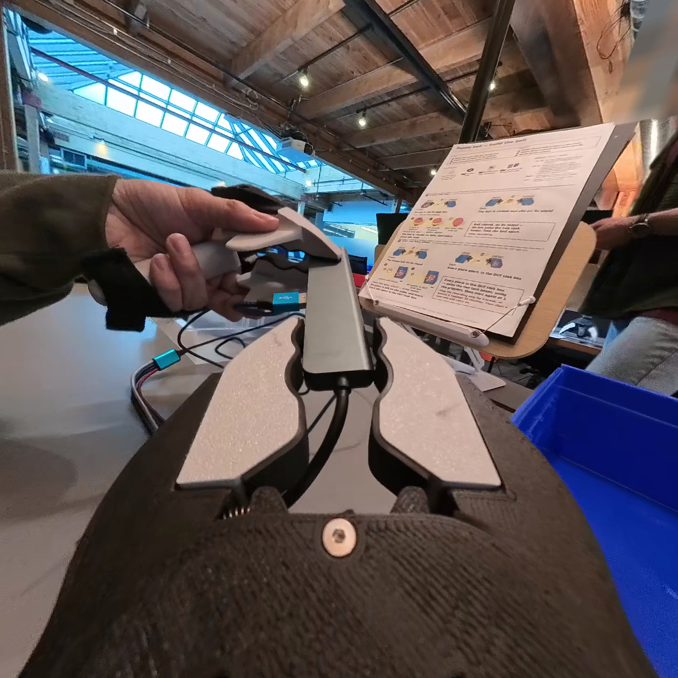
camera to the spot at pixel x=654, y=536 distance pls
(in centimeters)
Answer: 23.0
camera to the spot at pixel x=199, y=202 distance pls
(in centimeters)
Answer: 19.3
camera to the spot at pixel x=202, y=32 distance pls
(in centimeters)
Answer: 385.2
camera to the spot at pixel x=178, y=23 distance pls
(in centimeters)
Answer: 377.5
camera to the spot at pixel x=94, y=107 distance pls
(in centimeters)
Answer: 488.3
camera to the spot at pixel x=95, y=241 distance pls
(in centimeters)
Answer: 18.4
